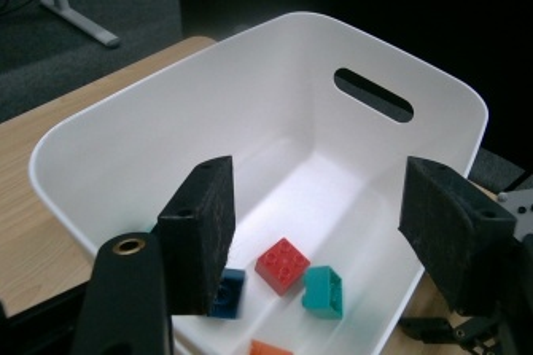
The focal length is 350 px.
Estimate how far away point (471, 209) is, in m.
0.072
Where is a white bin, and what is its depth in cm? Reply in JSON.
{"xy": [107, 144], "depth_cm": 19.9}
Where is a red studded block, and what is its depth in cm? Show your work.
Location: (282, 265)
Opposite edges: (267, 250), (297, 281)
Span in pixels = √((297 − 267)² + (281 − 250)²) = 43 px
Real span ≈ 3.3 cm
Depth = focal length × real span / span in pixels = 350 × 3.3 / 43 = 26.9 cm
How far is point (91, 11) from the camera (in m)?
1.683
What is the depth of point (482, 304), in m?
0.075
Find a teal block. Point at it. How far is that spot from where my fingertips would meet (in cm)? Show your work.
Where the fingertips would meet: pixel (314, 187), depth ≈ 11.4 cm
Teal block: pixel (323, 290), depth ≈ 25.4 cm
Forward = object depth − fingertip depth = 25.4 − 11.4 = 14.0 cm
Right of the fingertips ≈ 1.9 cm
Down from the fingertips ≈ 8.5 cm
Straight-line distance = √(forward² + right² + down²) = √(14.0² + 1.9² + 8.5²) = 16.5 cm
